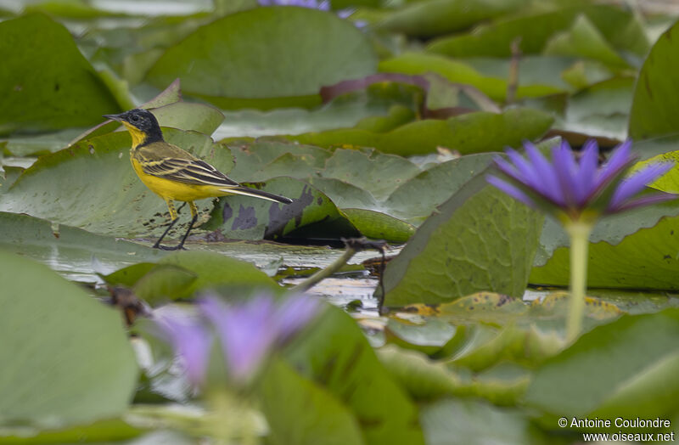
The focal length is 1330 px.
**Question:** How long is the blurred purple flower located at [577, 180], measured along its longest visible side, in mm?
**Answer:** 136mm

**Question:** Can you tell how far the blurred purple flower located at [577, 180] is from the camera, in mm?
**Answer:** 952mm

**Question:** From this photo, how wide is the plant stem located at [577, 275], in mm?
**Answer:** 12mm

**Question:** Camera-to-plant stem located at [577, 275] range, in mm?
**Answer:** 962mm

